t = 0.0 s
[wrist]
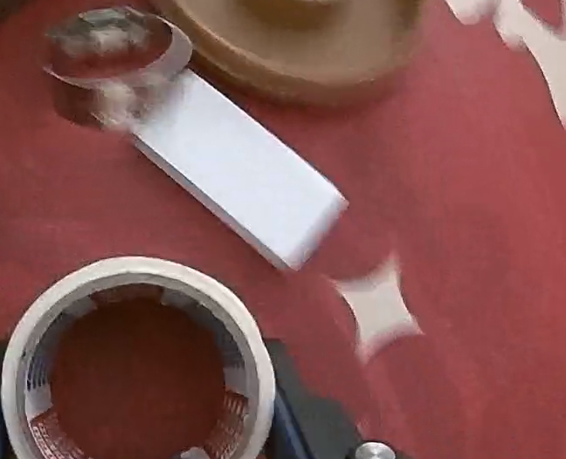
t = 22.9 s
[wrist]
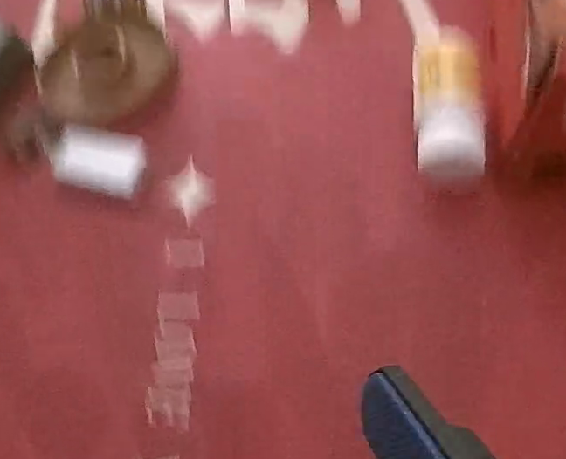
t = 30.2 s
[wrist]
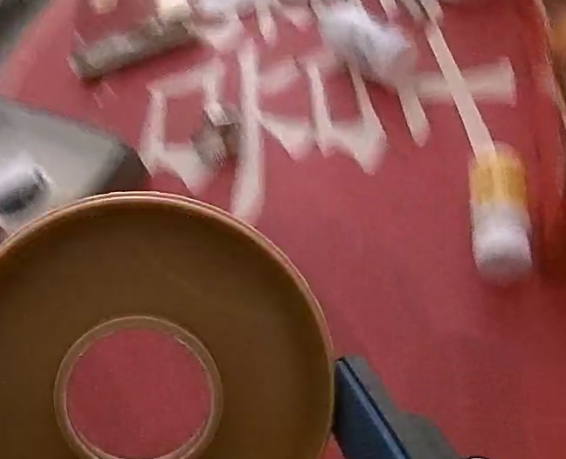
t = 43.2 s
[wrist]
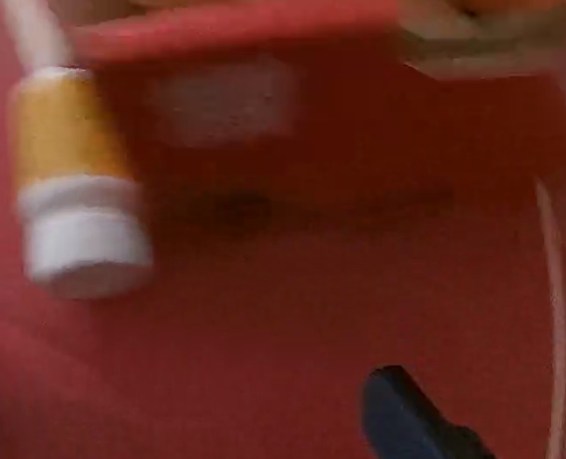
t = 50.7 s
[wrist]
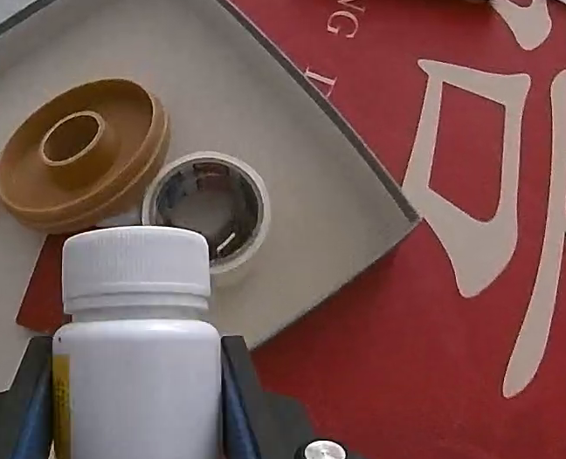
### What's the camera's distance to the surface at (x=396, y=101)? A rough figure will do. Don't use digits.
twenty-seven centimetres

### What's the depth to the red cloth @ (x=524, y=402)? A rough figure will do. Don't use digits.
twenty-two centimetres

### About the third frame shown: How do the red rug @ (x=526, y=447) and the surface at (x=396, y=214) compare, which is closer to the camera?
the red rug @ (x=526, y=447)

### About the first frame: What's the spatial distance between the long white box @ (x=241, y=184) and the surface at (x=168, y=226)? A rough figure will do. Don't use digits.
two centimetres

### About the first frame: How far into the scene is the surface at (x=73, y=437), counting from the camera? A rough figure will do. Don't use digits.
twelve centimetres

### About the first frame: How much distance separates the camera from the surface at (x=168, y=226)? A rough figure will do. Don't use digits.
thirteen centimetres

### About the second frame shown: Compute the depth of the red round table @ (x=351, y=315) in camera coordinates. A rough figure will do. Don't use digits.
twenty-three centimetres

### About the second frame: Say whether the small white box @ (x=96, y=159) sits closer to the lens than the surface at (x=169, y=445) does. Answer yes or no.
no

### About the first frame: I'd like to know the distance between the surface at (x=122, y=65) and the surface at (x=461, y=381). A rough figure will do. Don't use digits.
twelve centimetres

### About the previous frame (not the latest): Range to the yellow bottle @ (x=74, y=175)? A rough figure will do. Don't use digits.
thirteen centimetres

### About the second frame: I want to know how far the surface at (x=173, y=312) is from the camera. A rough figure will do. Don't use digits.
twenty-four centimetres

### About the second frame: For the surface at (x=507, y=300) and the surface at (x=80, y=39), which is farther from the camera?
the surface at (x=80, y=39)

